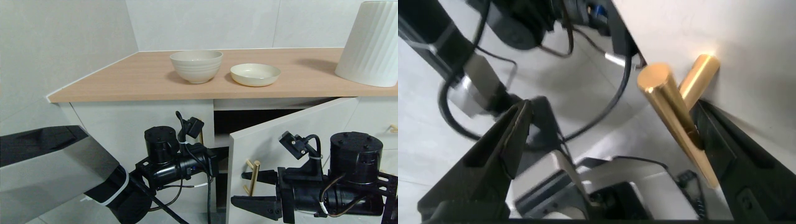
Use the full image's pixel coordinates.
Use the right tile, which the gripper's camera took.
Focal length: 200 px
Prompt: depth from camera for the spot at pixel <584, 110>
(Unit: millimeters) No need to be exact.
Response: 822 mm

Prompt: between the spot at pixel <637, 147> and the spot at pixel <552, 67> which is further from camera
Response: the spot at pixel <637, 147>

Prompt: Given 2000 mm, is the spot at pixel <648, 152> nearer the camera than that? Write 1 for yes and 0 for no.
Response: 1

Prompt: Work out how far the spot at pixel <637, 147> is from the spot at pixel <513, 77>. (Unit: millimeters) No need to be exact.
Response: 548 mm

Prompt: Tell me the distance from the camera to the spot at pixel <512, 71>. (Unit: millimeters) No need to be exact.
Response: 625 mm

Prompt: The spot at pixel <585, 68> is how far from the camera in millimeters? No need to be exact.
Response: 684 mm

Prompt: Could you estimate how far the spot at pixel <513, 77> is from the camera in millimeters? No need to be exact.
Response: 641 mm

